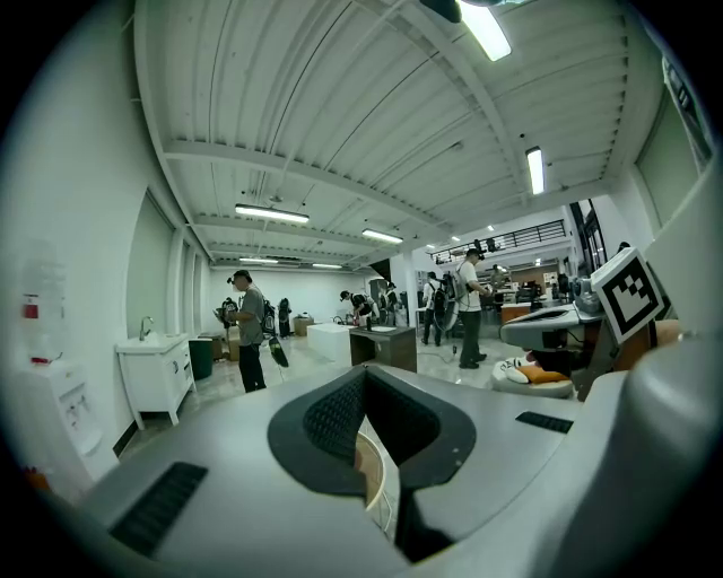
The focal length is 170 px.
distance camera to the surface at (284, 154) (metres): 1.6
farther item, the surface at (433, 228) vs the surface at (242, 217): surface at (433, 228)
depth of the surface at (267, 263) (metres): 4.9
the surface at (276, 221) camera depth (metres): 3.3
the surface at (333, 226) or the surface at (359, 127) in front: surface at (359, 127)
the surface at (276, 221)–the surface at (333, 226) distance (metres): 1.3
